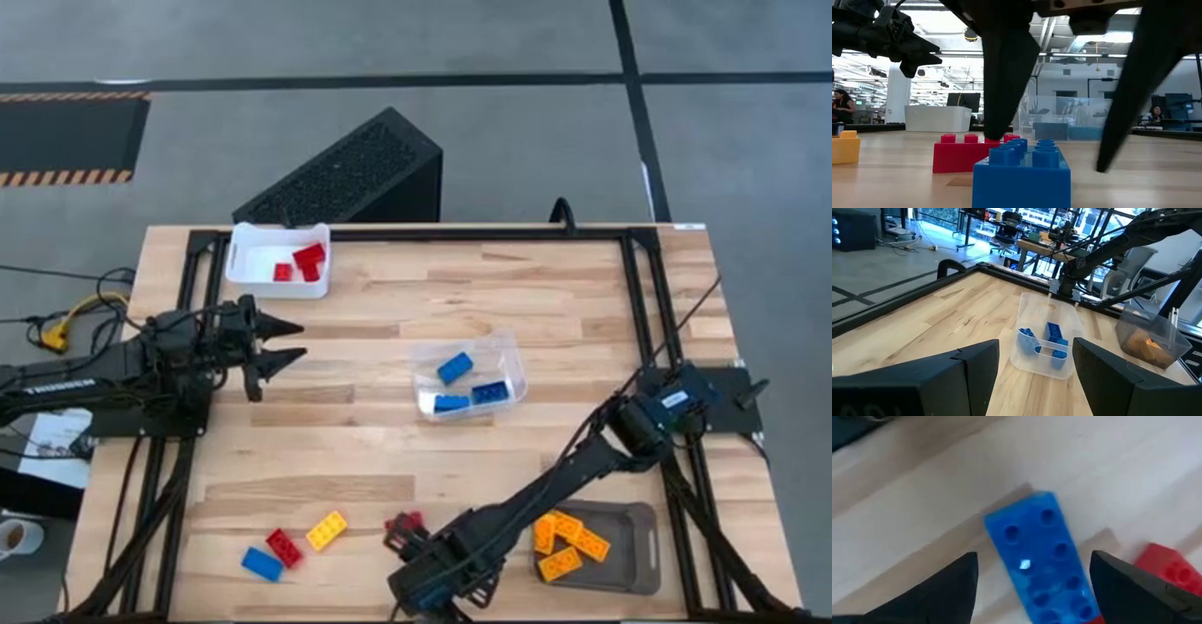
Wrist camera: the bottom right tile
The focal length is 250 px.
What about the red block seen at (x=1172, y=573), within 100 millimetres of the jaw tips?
yep
